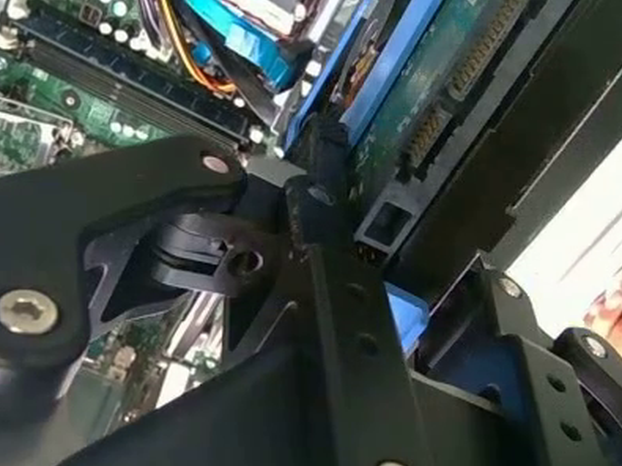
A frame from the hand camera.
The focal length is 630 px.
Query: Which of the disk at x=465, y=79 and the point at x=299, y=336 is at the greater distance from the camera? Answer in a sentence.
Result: Of the disk at x=465, y=79 and the point at x=299, y=336, the camera is farther from the disk at x=465, y=79.
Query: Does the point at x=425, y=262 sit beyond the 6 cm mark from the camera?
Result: yep
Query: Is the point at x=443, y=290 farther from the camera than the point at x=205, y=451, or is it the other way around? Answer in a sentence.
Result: Of the two, the point at x=443, y=290 and the point at x=205, y=451, the farther is the point at x=443, y=290.
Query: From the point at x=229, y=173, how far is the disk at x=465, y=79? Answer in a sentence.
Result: As the crow flies, the point at x=229, y=173 to the disk at x=465, y=79 is 4.8 cm.
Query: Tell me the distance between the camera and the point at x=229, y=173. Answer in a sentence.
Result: In this image, the depth of the point at x=229, y=173 is roughly 10.8 cm.
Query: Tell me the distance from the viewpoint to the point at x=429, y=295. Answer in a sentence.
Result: Measured from the camera, the point at x=429, y=295 is 13.2 cm away.
